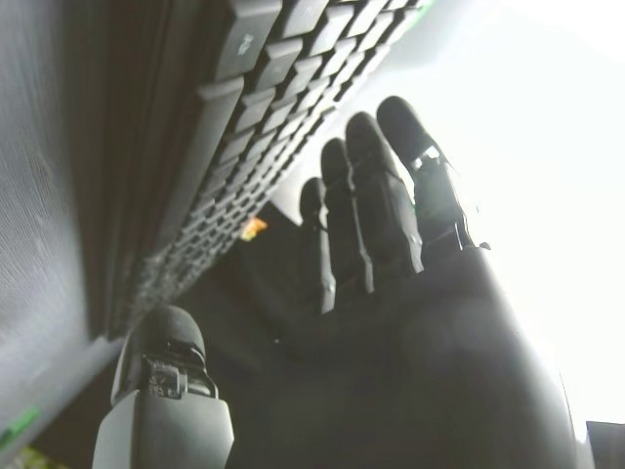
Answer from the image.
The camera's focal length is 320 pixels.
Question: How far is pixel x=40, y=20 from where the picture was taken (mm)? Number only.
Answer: 52

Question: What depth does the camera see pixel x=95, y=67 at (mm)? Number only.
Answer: 70

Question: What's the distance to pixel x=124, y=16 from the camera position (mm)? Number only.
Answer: 62

